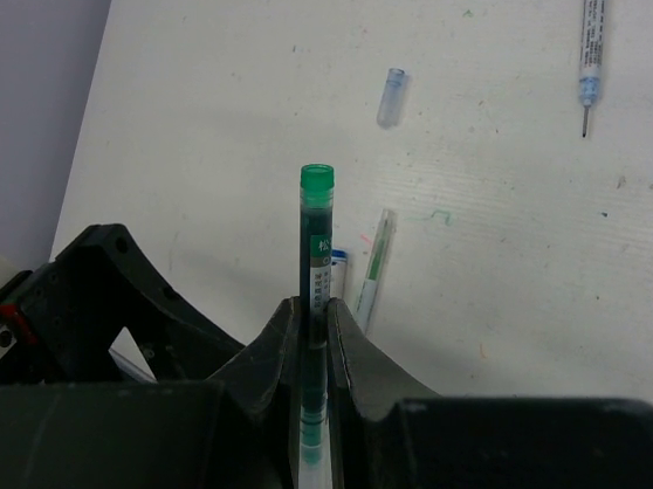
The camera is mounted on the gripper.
Q: distance between point x=166, y=7 and point x=559, y=187 (mm)? Just the number.
=> 490
Figure out whether point x=570, y=54 or point x=52, y=156 is nearer the camera.
=> point x=570, y=54
Need to know how much deeper point x=48, y=15 is than point x=624, y=363. Measure in mm. Just the number.
=> 345
does the camera sit more than 100 millimeters from point x=559, y=187
(yes/no)
=> Yes.
Check: point x=514, y=162 nearer than 220 millimeters to camera? (yes/no)
=> No.
what is distance between point x=514, y=162 and point x=48, y=15
Measure in mm. Just the number.
=> 631
Estimate how far point x=570, y=54 lies from point x=624, y=363 in the physical scene. Measure in mm. Just the number.
=> 186
What depth would a depth sensor at the camera report for point x=166, y=7 (mm)? Just the number.
=> 539
